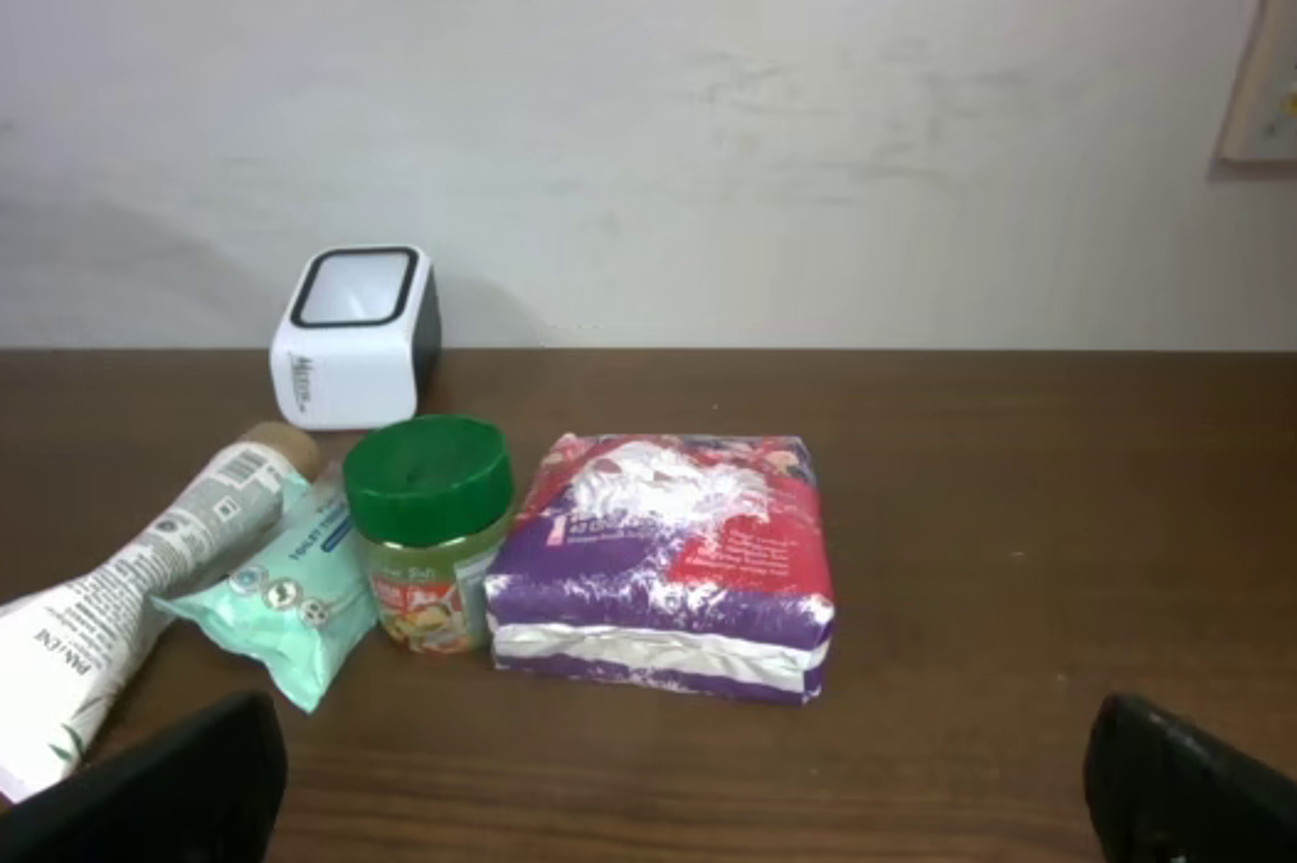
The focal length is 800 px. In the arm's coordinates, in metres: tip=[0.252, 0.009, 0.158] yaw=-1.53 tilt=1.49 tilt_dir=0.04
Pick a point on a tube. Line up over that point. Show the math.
Tube: pixel (11, 679)
Spot straight below the gripper: below the image
Offset right in the image ~ -0.237 m
Offset up in the image ~ 0.136 m
Image right, in the arm's axes = (cos(yaw), sin(yaw)) = (cos(-1.53), sin(-1.53)) = (0.041, -0.999)
Image up, in the arm's axes = (-sin(yaw), cos(yaw)) = (0.999, 0.041)
Move = offset right * image right + offset up * image up = -0.237 * (0.041, -0.999) + 0.136 * (0.999, 0.041) = (0.126, 0.242) m
Goal = tip + move = (0.252, 0.009) + (0.126, 0.242) = (0.378, 0.251) m
Distance to move = sqrt(0.126**2 + 0.242**2) = 0.273 m
Lined up before moving (within 0.02 m)? 0.273 >= 0.02, so no
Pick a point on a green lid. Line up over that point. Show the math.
Green lid: pixel (427, 477)
Spot straight below the gripper: below the image
Offset right in the image ~ -0.099 m
Offset up in the image ~ 0.198 m
Image right, in the arm's axes = (cos(yaw), sin(yaw)) = (cos(-1.53), sin(-1.53)) = (0.041, -0.999)
Image up, in the arm's axes = (-sin(yaw), cos(yaw)) = (0.999, 0.041)
Move = offset right * image right + offset up * image up = -0.099 * (0.041, -0.999) + 0.198 * (0.999, 0.041) = (0.194, 0.107) m
Goal = tip + move = (0.252, 0.009) + (0.194, 0.107) = (0.446, 0.116) m
Distance to move = sqrt(0.194**2 + 0.107**2) = 0.222 m
Lined up before moving (within 0.02 m)? 0.222 >= 0.02, so no
